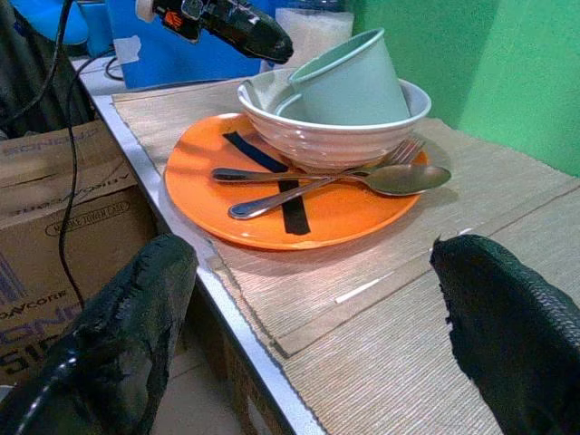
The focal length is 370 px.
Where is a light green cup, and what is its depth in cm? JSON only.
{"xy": [349, 86], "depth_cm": 26.7}
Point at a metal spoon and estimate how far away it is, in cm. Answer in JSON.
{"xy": [397, 180], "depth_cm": 28.0}
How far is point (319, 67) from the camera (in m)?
0.314
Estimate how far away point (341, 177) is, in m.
0.292
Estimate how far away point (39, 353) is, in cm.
68.8
